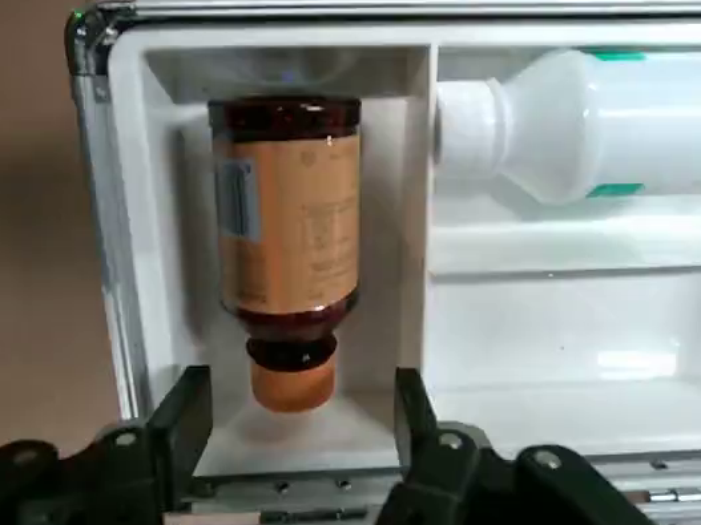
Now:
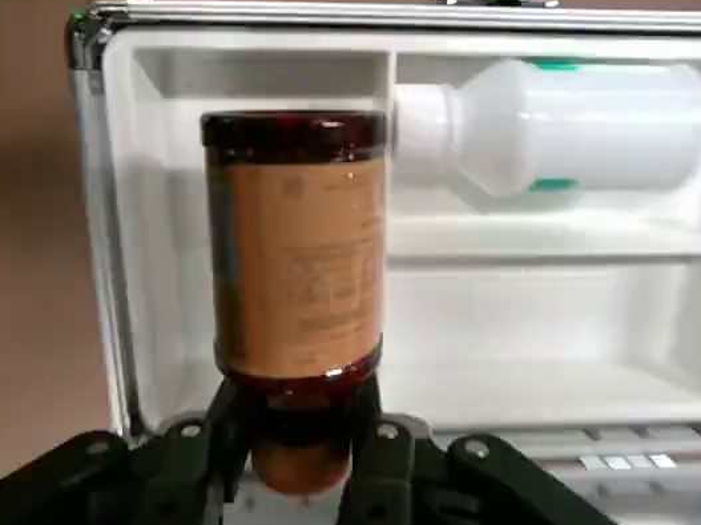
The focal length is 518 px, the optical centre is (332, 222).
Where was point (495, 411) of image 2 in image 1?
[547, 440]
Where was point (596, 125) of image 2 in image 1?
[667, 122]
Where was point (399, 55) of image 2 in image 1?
[441, 48]
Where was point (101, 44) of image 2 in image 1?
[106, 46]
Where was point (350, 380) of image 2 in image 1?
moved
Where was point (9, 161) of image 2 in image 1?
[20, 174]
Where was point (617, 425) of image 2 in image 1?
[684, 454]
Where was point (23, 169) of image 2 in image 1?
[34, 182]
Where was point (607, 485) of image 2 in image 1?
out of view
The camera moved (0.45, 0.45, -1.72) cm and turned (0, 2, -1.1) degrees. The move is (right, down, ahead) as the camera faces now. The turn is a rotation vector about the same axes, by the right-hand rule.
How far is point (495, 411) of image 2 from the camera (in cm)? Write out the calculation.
In image 1: (547, 440)
Lens distortion: small
With the camera's turn undone = (547, 440) rotated by (0, -2, 1.1) degrees = (522, 441)
Shift in y = 441 − 411 = 30 px
Pixels from centre = 441 − 222 = 219 px
Depth = (focal length × move down − pixels from centre × move ahead) ÷ shift = (518 × 0.45 − 219 × (-1.72)) ÷ 30 = (233.1 − (-376.68)) ÷ 30 = 609.78 ÷ 30 = 20.3 cm
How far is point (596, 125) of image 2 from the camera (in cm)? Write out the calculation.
In image 1: (667, 122)
Lens distortion: small
With the camera's turn undone = (667, 122) rotated by (0, -2, 1.1) degrees = (644, 130)
Shift in x = 644 − 596 = 48 px
Pixels from centre = 644 − 332 = 312 px
Depth = (focal length × move right − pixels from centre × move ahead) ÷ shift = (518 × 0.45 − 312 × (-1.72)) ÷ 48 = (233.1 − (-536.64)) ÷ 48 = 769.74 ÷ 48 = 16.0 cm
